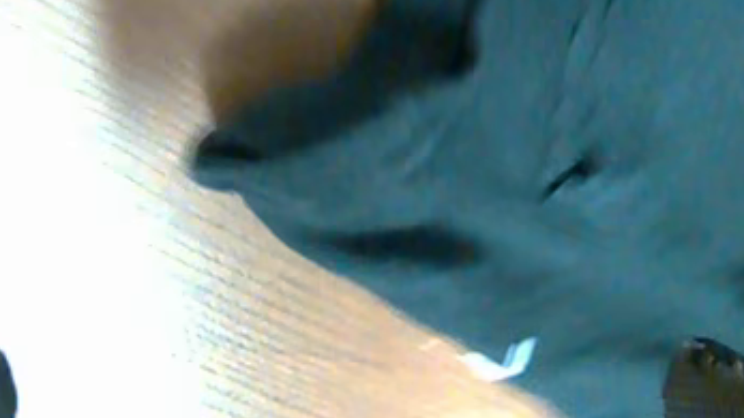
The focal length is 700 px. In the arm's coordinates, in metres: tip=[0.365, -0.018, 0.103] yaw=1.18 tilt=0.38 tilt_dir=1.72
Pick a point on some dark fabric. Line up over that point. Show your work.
Dark fabric: at (659, 138)
Where the gripper would land: (209, 147)
Offset right in the image ≈ 0.161 m
Offset up in the image ≈ -0.008 m
Image right, in the arm's axes = (cos(yaw), sin(yaw)) = (cos(1.18), sin(1.18)) = (0.381, 0.925)
Image up, in the arm's axes = (-sin(yaw), cos(yaw)) = (-0.925, 0.381)
Move = offset right × image right + offset up × image up = 0.161 × (0.381, 0.925) + (-0.008) × (-0.925, 0.381) = (0.069, 0.146) m
Goal = tip + move = (0.365, -0.018) + (0.069, 0.146) = (0.434, 0.128) m
Distance to move = √(0.069² + 0.146²) = 0.161 m
Lined up before the move (within 0.02 m)? 0.161 ≥ 0.02, so no
